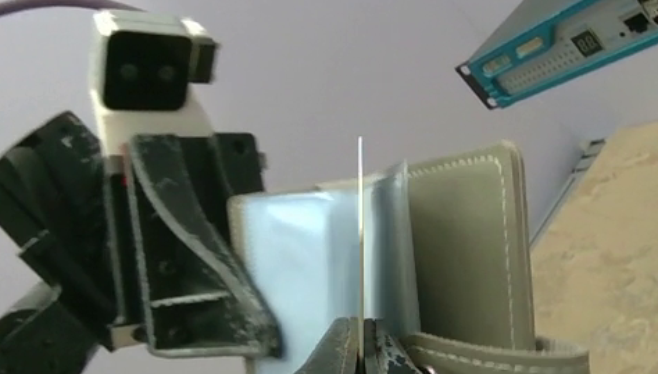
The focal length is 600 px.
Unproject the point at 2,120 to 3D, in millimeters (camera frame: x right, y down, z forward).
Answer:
(-367, -74, 710)

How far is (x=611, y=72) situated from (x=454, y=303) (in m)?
0.772

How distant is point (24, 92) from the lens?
71.9cm

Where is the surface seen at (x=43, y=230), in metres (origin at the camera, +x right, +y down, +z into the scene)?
(-0.158, 0.024, 0.344)

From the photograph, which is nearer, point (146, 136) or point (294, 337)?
point (294, 337)

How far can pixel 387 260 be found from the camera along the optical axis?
0.444 feet

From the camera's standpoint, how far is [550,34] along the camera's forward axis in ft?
1.168

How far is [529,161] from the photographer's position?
93.2 centimetres

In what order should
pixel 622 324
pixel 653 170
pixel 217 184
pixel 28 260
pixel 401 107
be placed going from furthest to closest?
1. pixel 401 107
2. pixel 653 170
3. pixel 622 324
4. pixel 28 260
5. pixel 217 184

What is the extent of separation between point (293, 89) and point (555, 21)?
0.501 metres

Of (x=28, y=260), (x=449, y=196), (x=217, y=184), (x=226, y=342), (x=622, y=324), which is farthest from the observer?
(x=622, y=324)

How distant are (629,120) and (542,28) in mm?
583

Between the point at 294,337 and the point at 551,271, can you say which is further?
the point at 551,271

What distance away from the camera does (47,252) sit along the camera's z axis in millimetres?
341

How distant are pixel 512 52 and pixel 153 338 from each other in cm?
27.8

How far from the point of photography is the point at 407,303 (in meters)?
0.133

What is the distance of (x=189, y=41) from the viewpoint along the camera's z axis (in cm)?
29.5

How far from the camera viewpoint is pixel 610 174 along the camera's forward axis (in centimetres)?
80.7

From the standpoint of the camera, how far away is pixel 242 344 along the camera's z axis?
0.229 meters

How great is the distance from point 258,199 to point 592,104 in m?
0.782

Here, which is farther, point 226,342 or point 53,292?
point 53,292

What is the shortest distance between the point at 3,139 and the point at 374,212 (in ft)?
2.250

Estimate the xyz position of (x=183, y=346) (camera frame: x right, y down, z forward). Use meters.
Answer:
(-0.062, 0.069, 0.260)
